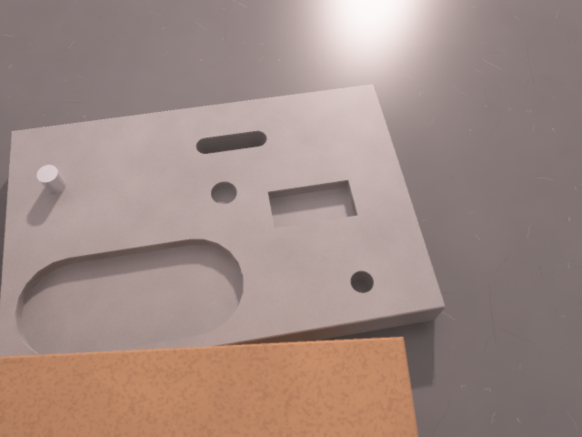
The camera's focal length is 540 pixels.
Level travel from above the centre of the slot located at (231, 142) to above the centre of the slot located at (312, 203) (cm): 5.4
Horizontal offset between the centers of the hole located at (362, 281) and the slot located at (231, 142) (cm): 9.8
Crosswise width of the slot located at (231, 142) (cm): 1.0
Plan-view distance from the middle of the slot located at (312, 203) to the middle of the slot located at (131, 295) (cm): 9.3
